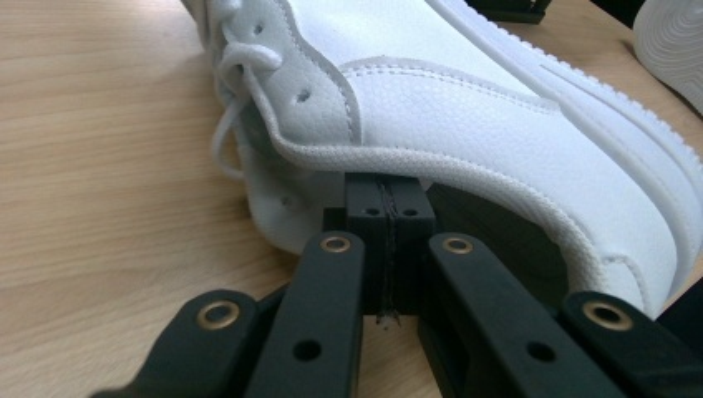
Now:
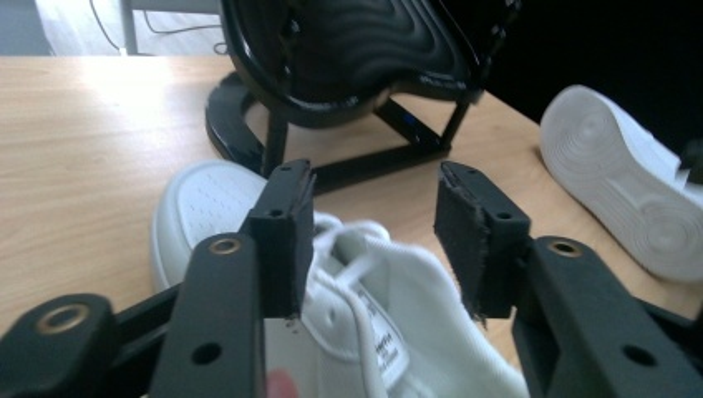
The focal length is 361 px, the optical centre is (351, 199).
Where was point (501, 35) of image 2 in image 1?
out of view
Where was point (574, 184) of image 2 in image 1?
[667, 69]
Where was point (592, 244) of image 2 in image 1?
[680, 119]
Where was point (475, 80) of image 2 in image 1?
out of view
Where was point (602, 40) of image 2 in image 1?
out of view
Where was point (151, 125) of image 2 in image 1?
out of view
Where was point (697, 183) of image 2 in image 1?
out of view
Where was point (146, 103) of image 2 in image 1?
out of view
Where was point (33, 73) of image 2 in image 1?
out of view
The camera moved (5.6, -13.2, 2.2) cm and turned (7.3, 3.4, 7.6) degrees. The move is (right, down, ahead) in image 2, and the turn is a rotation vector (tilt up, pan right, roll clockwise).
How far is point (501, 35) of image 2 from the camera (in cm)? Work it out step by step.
Same point in image 1: out of view, so can't triangulate
Estimated depth ≈ 36.7 cm
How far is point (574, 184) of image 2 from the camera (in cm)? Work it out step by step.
Same point in image 1: (667, 69)
Lens distortion: small
Corrected for the turn = (667, 69) rotated by (-7.3, -3.4, -7.6) degrees = (604, 88)
Disparity in y = 88 - 184 = -96 px
Pixels from centre = 88 - 199 = -111 px
Depth = (focal length · move down - pixels from centre · move ahead) / disparity = (361 · (-13.2) - (-111) · 2.2) / (-96) = (-4765.2 - (-244.2)) / (-96) = -4521 / (-96) = 47.1 cm
